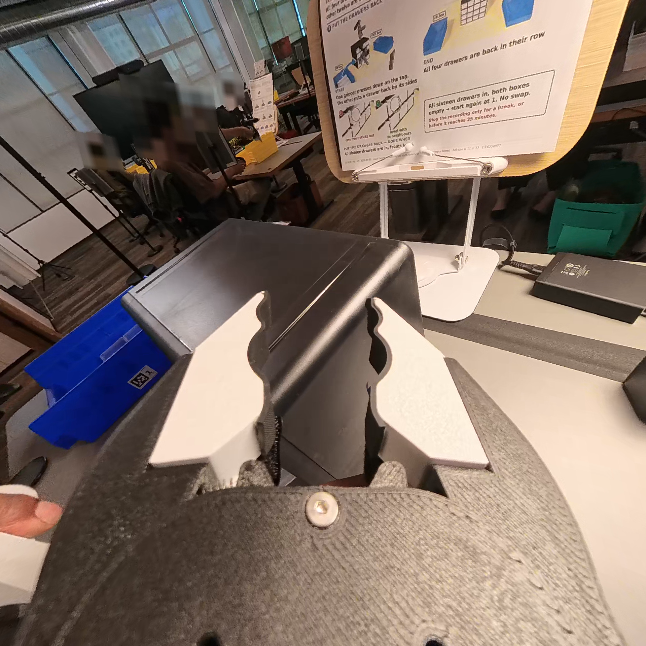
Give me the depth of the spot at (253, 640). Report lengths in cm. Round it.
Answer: 4
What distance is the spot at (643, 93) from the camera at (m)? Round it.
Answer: 0.93
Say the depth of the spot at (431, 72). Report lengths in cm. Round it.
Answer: 31
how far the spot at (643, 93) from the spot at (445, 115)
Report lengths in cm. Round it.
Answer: 126
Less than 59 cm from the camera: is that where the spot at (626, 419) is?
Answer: Yes.
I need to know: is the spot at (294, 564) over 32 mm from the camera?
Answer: Yes.
